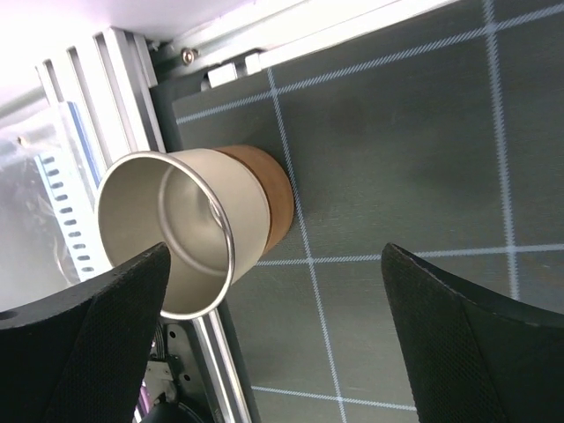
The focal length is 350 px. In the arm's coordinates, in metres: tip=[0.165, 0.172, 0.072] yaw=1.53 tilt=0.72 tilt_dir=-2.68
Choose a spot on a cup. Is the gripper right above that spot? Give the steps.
Cup: at (189, 231)
Spot straight below the gripper: (318, 218)
Gap right in the image ≈ -0.076 m
Gap up in the image ≈ -0.010 m
Image right, in the arm's axes = (cos(yaw), sin(yaw)) = (cos(1.53), sin(1.53)) = (0.041, 0.999)
Image up, in the arm's axes = (-sin(yaw), cos(yaw)) = (-0.999, 0.041)
Move = gap right × image right + gap up × image up = -0.076 × (0.041, 0.999) + (-0.010) × (-0.999, 0.041) = (0.007, -0.076) m
New position = tip + move = (0.165, 0.172) + (0.007, -0.076) = (0.172, 0.096) m
Distance to move = √(0.007² + (-0.076)²) = 0.076 m
Lined up (within 0.02 m)? 0.076 ≥ 0.02, so no
